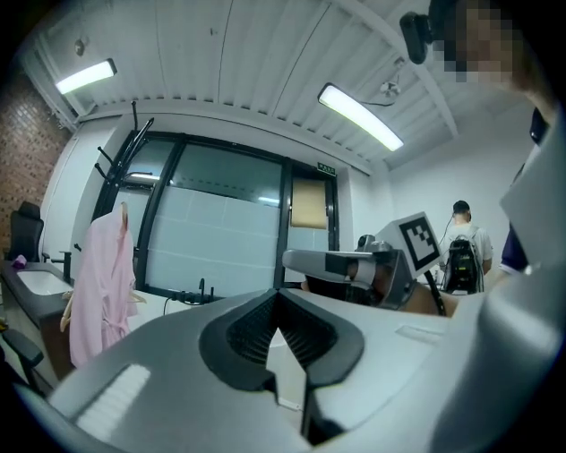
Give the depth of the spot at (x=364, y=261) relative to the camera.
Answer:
0.13 meters
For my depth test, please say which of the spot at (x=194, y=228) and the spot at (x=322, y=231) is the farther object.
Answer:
the spot at (x=322, y=231)
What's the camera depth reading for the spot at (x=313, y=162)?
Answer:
2.05 meters
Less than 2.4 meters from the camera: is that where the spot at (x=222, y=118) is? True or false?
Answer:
true
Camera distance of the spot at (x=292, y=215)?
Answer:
1.94 meters
